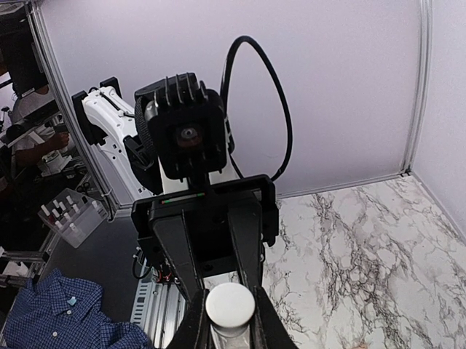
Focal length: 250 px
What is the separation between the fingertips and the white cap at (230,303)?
1.9 cm

